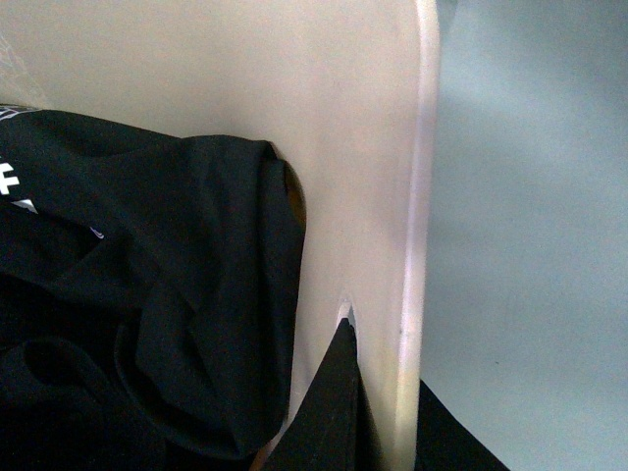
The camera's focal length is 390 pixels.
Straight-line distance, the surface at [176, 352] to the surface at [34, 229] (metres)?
0.114
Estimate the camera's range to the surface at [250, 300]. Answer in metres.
0.187
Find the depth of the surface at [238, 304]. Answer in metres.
0.185
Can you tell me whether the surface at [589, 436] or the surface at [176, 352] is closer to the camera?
surface at [176, 352]
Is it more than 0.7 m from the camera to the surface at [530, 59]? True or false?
False
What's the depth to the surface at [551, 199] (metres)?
0.341
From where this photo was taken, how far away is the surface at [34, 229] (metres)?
0.217
